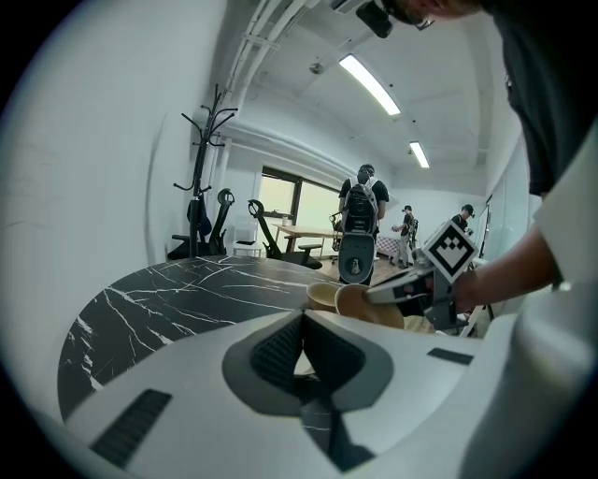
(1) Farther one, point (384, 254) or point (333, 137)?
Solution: It would be point (384, 254).
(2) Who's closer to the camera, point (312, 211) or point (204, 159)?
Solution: That's point (204, 159).
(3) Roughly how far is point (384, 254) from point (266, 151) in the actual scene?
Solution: Estimated: 435 centimeters.
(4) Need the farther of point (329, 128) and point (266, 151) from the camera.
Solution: Point (329, 128) is deeper.
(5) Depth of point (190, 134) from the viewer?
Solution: Around 131 centimeters.
